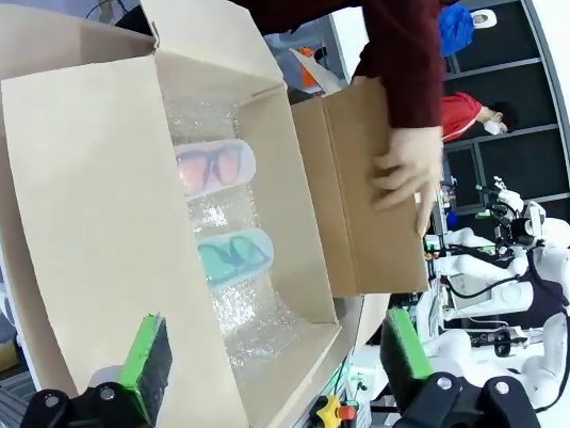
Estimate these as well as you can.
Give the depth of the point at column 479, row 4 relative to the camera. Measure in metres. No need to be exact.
about 4.1 metres
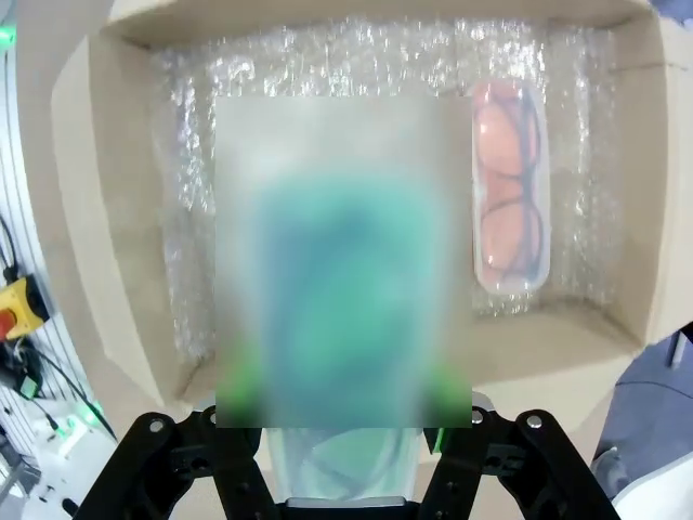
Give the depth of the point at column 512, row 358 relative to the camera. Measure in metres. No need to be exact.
about 0.3 metres
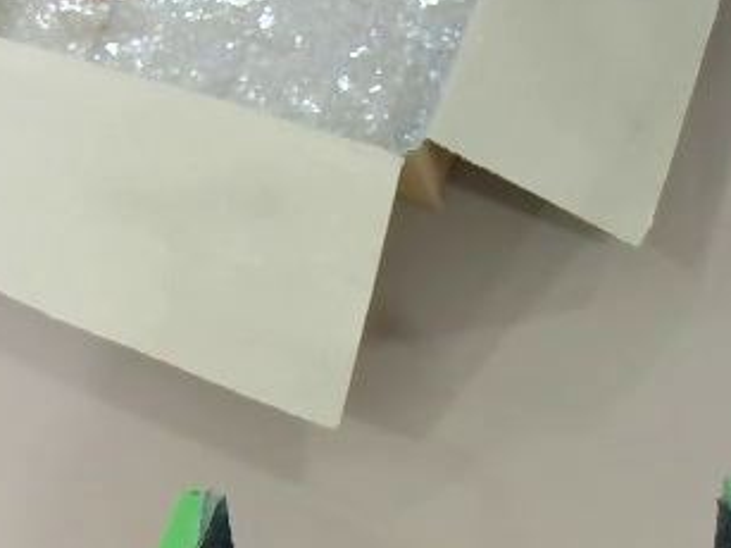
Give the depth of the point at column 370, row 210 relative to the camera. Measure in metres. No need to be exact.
about 0.3 metres
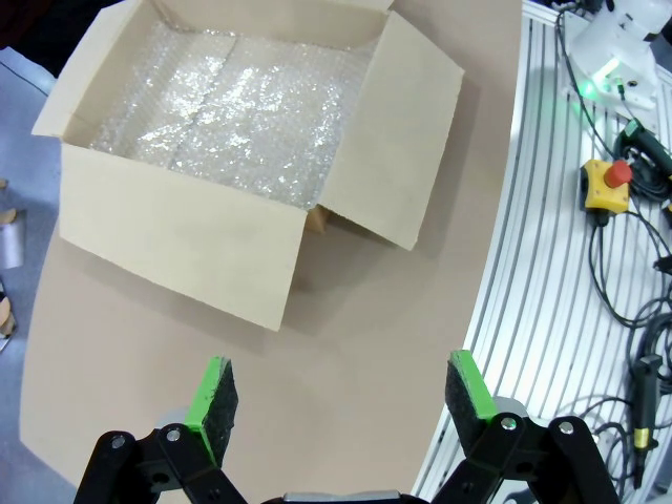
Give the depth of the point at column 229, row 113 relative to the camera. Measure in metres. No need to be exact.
about 0.5 metres
